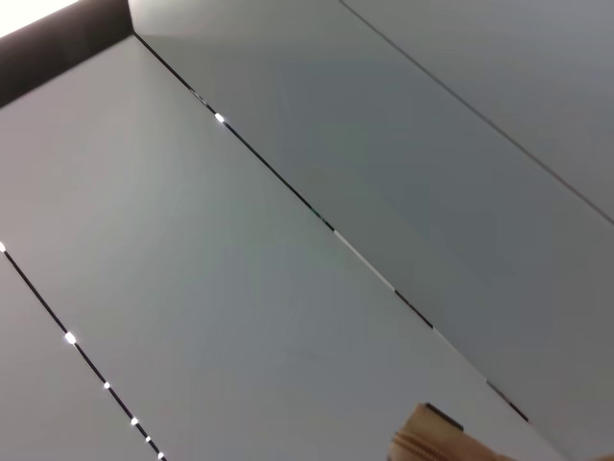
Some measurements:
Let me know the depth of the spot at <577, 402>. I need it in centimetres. ~75.3 centimetres
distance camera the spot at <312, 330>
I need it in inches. ~34.8 inches
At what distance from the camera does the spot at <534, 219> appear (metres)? ~0.628 metres
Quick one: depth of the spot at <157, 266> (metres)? ~0.903 metres
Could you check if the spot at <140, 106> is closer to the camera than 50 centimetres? no
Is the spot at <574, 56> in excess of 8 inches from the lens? yes
